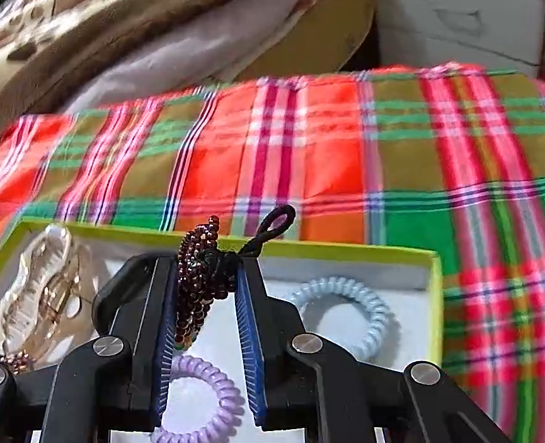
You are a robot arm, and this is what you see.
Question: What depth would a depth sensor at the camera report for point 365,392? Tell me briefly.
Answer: Estimated at 0.076 m.

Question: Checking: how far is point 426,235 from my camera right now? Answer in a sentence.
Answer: It's about 0.215 m away.

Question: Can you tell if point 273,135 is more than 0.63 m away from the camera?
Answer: no

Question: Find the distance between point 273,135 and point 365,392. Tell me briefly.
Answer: Roughly 0.222 m in a straight line.

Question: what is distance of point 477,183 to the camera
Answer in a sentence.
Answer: Point 477,183 sits about 0.222 m away.

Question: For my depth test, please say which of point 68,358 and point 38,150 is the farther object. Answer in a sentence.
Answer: I think point 38,150.

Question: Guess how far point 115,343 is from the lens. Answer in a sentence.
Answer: The camera is 0.078 m from point 115,343.

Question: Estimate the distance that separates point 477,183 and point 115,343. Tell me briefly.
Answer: Roughly 0.224 m.

